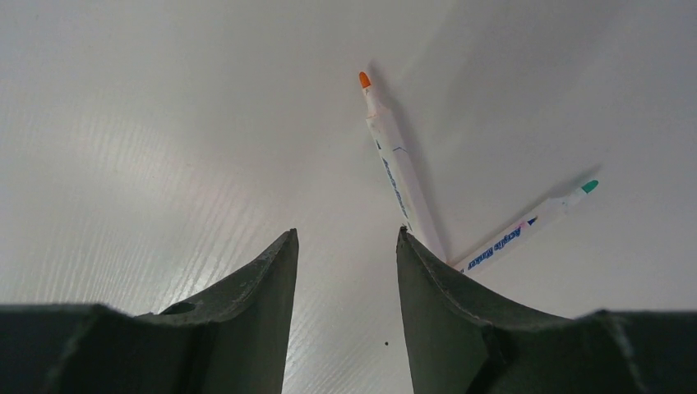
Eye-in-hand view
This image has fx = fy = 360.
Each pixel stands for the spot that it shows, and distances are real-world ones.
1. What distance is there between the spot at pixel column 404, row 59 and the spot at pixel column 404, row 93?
15 millimeters
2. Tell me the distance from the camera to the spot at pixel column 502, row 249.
183 millimeters
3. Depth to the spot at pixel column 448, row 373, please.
72 millimeters
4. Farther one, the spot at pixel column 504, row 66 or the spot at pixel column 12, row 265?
The spot at pixel column 12, row 265
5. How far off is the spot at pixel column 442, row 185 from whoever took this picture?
181 millimeters
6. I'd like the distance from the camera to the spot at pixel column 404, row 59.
162 millimeters
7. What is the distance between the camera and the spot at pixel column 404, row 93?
167 millimeters
